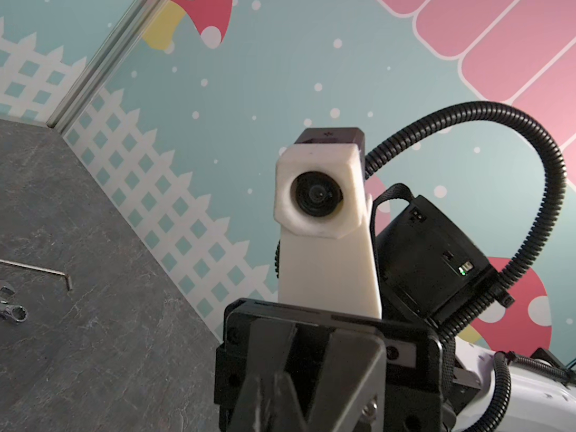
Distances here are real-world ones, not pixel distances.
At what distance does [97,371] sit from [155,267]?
0.841ft

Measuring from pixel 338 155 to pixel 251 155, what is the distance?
1.900ft

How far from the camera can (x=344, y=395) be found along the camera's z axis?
12.0 centimetres

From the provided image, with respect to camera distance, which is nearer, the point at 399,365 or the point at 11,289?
the point at 399,365

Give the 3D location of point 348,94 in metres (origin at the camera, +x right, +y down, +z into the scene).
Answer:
(0.110, -0.212, 0.651)

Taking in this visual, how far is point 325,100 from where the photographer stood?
0.660 metres

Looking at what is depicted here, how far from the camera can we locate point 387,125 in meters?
0.642

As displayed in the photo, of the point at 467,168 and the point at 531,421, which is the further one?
the point at 467,168

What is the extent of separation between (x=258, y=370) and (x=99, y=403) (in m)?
0.390

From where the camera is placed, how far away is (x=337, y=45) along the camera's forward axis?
0.647 m

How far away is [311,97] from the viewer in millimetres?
665

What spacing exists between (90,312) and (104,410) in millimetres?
132

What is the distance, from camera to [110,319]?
0.511m

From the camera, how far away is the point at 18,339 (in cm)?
38.8

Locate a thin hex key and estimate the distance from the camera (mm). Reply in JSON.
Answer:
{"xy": [25, 266], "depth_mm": 451}

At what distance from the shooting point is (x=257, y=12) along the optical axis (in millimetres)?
673

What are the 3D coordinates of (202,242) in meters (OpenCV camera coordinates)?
(-0.180, 0.050, 0.733)

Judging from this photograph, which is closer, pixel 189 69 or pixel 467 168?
pixel 467 168
